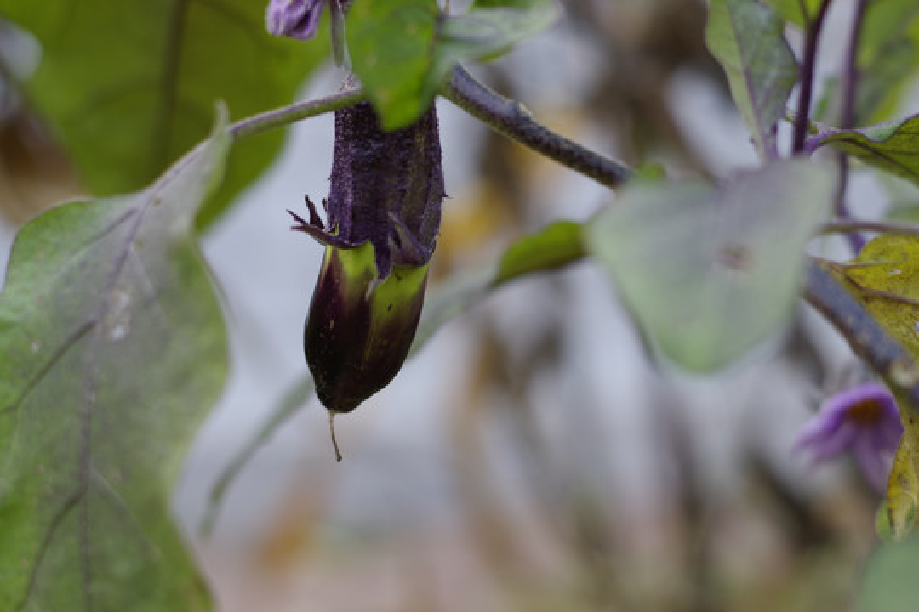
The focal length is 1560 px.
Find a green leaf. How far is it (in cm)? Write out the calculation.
Location: (712, 257)
Edges: (625, 301), (831, 198)
Apparent span = √((831 − 625)² + (301 − 198)²) = 230 px
Actual span ≈ 5.0 cm
Distance = focal length × actual span / apparent span = 1560 × 5.0 / 230 = 33.9 cm
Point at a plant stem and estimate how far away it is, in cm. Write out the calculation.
Location: (530, 130)
Edges: (446, 84), (622, 182)
Apparent span = √((622 − 446)² + (182 − 84)²) = 201 px
Actual span ≈ 5.6 cm
Distance = focal length × actual span / apparent span = 1560 × 5.6 / 201 = 43.5 cm
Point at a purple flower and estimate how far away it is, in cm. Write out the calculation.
Location: (856, 430)
Edges: (804, 427), (902, 432)
Apparent span = √((902 − 804)² + (432 − 427)²) = 98 px
Actual span ≈ 3.6 cm
Distance = focal length × actual span / apparent span = 1560 × 3.6 / 98 = 57.3 cm
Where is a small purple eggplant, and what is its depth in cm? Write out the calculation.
Location: (373, 252)
Edges: (346, 412), (390, 133)
Apparent span = √((390 − 346)² + (412 − 133)²) = 282 px
Actual span ≈ 7.8 cm
Distance = focal length × actual span / apparent span = 1560 × 7.8 / 282 = 43.1 cm
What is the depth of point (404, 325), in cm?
43.1
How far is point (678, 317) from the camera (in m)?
0.327
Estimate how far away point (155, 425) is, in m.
0.448
